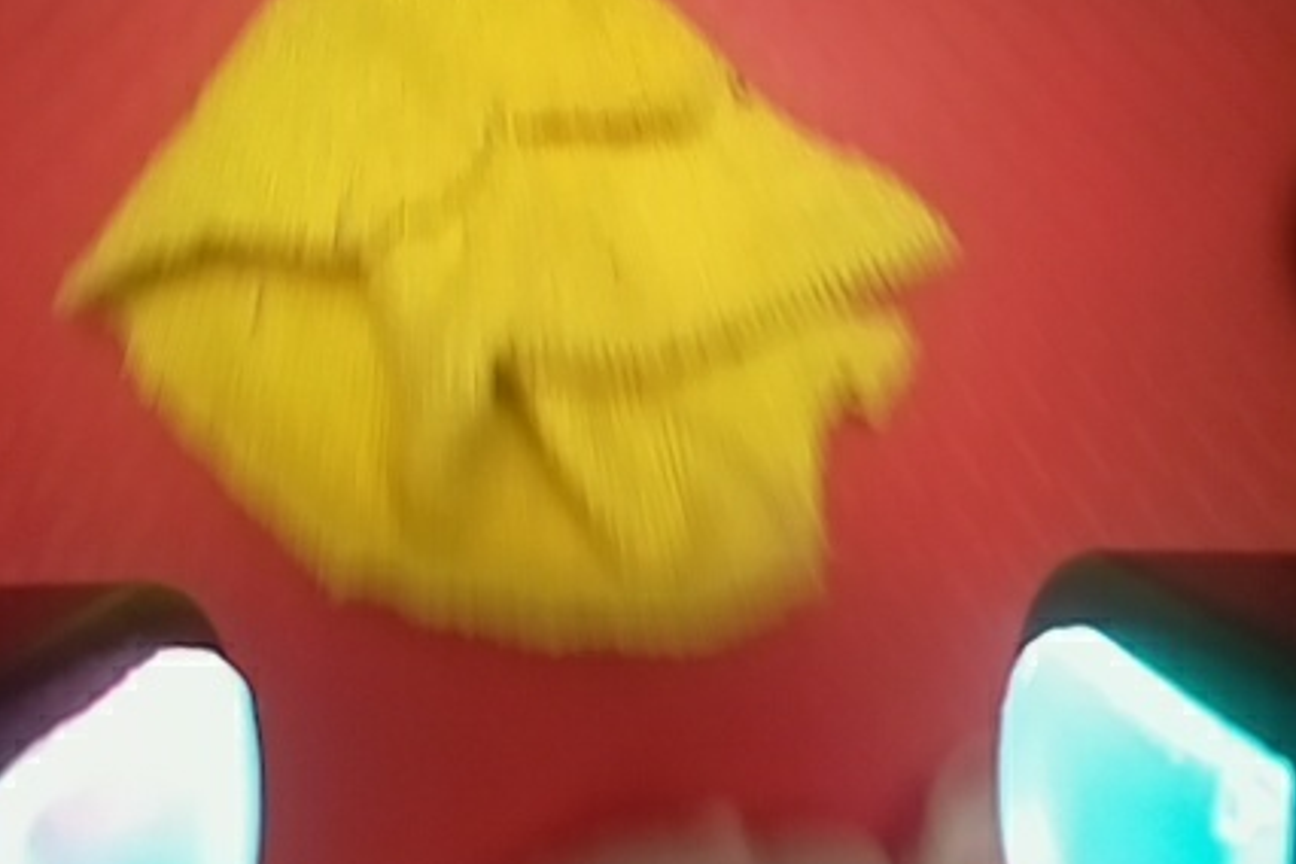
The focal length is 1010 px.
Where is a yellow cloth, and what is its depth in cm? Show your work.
Position in the image: (512, 327)
Edge pixels: (222, 63), (824, 553)
Apparent size = √((824 - 222)² + (553 - 63)²) = 776 px
True size ≈ 13.7 cm
Distance = focal length × true size / apparent size = 1010 × 13.7 / 776 = 17.8 cm
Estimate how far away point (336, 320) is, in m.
0.17
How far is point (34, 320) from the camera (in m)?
0.17
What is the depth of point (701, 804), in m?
0.18
